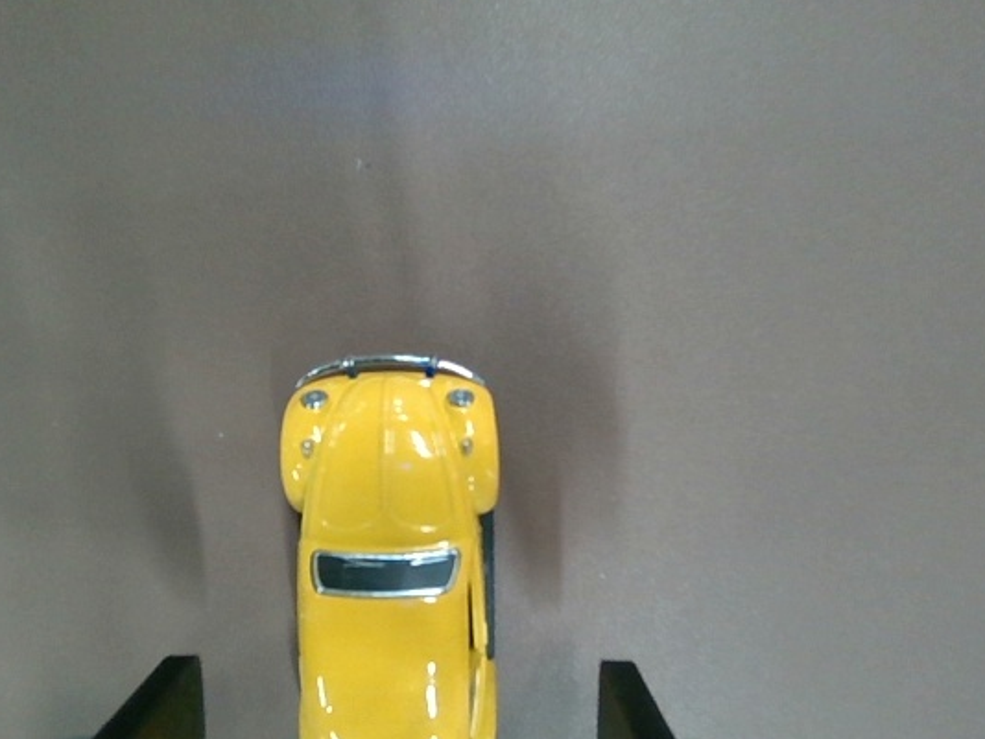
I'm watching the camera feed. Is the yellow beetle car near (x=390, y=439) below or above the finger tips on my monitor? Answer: Above
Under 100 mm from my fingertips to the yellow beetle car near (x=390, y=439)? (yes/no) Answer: Yes
